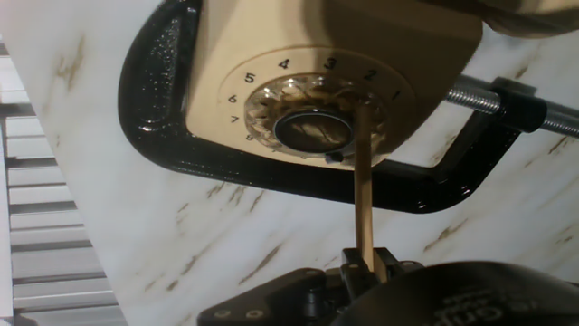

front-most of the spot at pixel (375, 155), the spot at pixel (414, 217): the spot at pixel (375, 155)
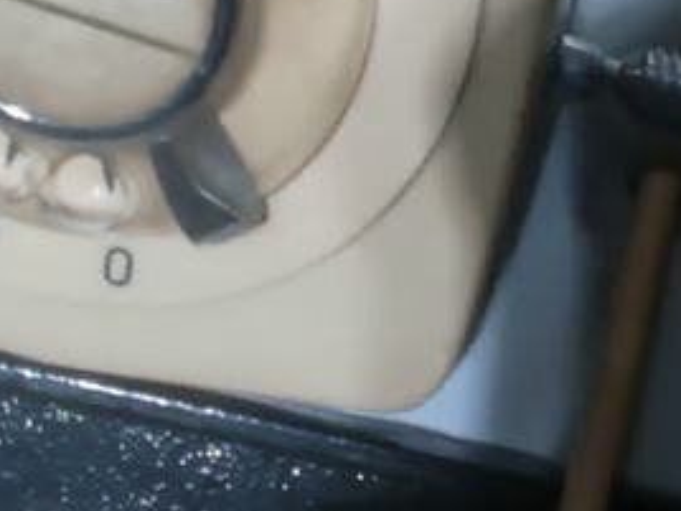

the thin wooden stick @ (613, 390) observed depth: 0.23 m
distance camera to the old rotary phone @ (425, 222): 0.18 m
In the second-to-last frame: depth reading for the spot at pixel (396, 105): 0.21 m
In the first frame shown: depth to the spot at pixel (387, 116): 0.21 m
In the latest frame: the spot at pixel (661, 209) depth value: 0.23 m
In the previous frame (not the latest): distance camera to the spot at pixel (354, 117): 0.21 m
